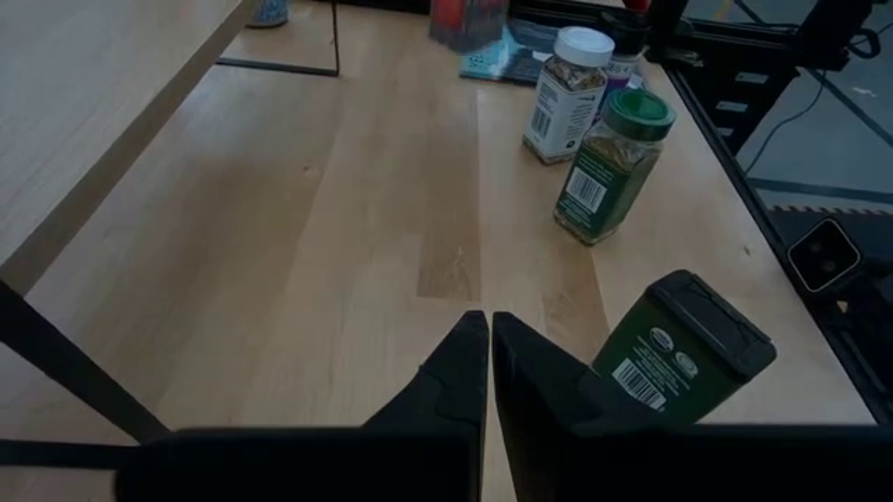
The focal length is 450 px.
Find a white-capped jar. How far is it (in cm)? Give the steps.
Pixel: (572, 82)
Edge pixels: (545, 162), (590, 30)
Size in the image = √((590 - 545)² + (162 - 30)²) = 139 px
Real size ≈ 11.1 cm
Distance = focal length · real size / size in the image = 450 · 11.1 / 139 = 35.9 cm
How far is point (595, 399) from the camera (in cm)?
6.4
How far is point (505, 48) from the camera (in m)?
0.551
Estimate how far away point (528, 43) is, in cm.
56.4
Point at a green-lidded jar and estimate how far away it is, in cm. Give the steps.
Pixel: (621, 147)
Edge pixels: (572, 233), (651, 93)
Size in the image = √((651 - 572)² + (233 - 93)²) = 161 px
Real size ≈ 11.1 cm
Distance = focal length · real size / size in the image = 450 · 11.1 / 161 = 31.0 cm
